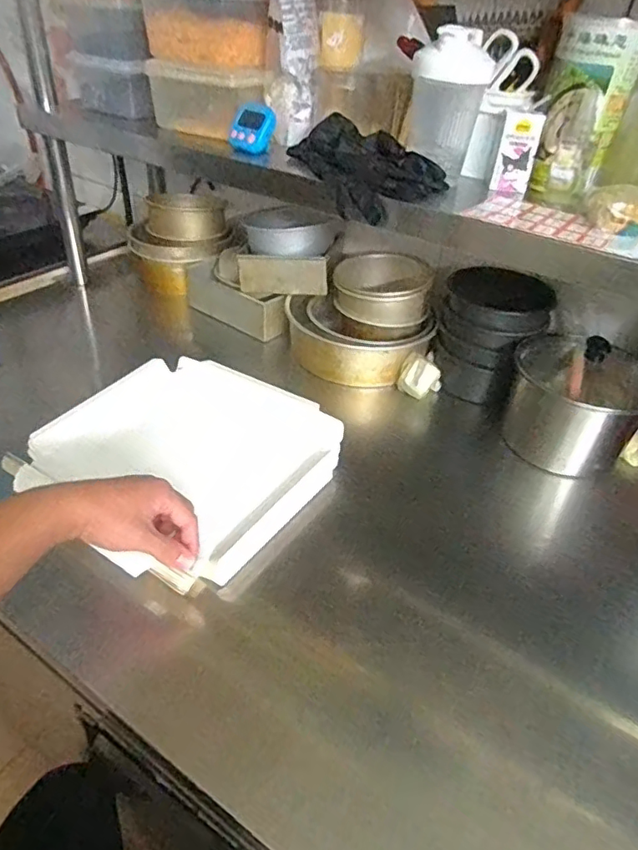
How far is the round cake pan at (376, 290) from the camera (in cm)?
96.9
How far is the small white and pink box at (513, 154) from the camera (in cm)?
70.6
